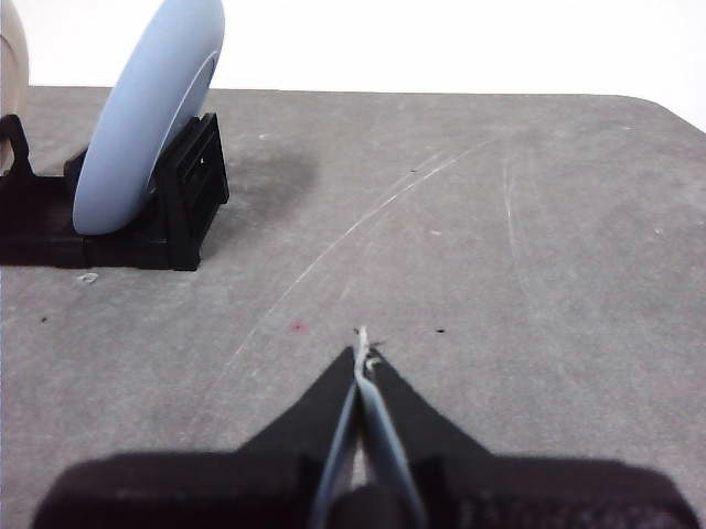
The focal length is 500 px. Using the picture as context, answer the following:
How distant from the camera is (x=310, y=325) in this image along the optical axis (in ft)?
1.033

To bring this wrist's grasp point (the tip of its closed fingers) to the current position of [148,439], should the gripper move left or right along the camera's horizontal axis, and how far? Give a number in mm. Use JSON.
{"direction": "left", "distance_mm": 104}

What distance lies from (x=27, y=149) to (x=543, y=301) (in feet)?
1.432

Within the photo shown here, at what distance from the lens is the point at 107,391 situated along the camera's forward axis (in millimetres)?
267

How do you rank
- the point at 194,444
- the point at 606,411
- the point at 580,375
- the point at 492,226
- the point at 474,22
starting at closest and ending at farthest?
the point at 194,444 < the point at 606,411 < the point at 580,375 < the point at 492,226 < the point at 474,22

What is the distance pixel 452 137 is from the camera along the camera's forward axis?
1.940ft

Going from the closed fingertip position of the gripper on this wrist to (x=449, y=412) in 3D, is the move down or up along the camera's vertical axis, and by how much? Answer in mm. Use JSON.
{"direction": "down", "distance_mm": 53}

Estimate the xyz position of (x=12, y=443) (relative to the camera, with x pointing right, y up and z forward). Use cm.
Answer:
(-16.8, -8.7, 23.9)

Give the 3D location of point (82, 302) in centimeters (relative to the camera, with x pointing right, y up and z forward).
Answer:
(-18.3, -2.6, 32.8)

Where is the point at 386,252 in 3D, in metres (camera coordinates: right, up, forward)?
(0.019, 0.008, 0.385)

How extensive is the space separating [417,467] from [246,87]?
73.7 cm

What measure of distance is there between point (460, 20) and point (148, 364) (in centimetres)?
60.0

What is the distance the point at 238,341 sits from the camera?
0.988 feet

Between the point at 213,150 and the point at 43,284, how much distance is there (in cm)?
15.8

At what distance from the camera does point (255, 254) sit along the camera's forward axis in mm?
380

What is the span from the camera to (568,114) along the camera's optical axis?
67.5 centimetres

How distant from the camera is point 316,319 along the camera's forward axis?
0.320m

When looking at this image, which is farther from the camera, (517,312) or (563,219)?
(563,219)

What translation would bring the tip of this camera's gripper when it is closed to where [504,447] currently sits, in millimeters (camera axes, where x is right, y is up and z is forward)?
(70, -65, 111)

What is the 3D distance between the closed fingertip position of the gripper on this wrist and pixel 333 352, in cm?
16.5

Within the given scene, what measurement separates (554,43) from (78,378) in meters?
0.687

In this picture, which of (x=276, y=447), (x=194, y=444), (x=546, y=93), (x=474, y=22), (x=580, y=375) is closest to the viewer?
(x=276, y=447)

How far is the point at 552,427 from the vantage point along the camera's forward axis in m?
0.255

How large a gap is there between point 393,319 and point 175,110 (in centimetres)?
18.5

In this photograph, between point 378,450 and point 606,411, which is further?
point 606,411

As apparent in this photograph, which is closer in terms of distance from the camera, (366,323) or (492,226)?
(366,323)

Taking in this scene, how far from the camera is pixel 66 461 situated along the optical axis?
232mm
